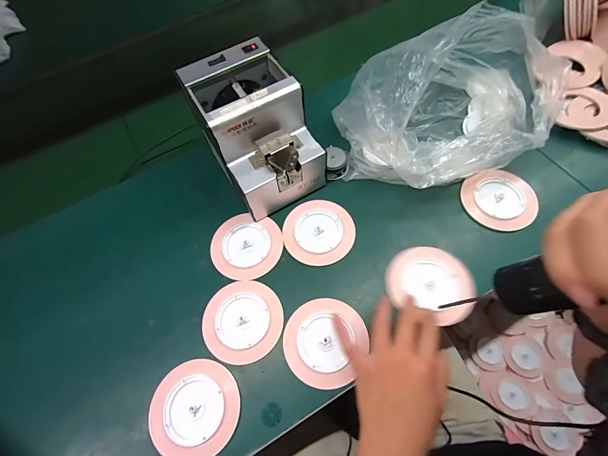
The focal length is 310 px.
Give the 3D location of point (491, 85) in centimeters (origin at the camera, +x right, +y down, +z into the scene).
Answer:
(30.2, -22.9, 49.6)

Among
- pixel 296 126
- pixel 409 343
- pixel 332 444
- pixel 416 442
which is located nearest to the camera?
pixel 416 442

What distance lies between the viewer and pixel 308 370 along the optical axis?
1.182 ft

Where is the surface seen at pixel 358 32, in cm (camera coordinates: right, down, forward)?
(18.9, -67.4, 106.3)

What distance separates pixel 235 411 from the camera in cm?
35.0

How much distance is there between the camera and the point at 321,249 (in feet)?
1.411

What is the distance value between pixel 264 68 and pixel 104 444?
0.501 meters

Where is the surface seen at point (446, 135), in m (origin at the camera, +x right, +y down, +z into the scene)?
(0.235, -0.153, 0.507)

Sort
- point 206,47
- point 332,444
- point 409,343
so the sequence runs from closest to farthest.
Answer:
point 409,343
point 332,444
point 206,47

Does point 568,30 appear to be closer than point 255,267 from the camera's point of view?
No

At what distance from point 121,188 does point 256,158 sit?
10.13 inches

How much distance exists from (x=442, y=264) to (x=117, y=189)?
50.8 cm

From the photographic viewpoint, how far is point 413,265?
41.3cm

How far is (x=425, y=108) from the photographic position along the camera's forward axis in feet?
1.755

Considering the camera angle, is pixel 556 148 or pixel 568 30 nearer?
pixel 556 148

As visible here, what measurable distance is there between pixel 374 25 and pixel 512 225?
946 mm

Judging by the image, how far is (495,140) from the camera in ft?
1.266

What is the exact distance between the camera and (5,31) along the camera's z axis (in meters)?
0.714

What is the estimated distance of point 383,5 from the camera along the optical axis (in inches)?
40.66

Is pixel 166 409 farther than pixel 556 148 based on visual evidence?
No

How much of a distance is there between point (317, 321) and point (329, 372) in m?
0.060

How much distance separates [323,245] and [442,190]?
0.205m

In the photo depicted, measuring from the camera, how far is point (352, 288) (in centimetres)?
40.6
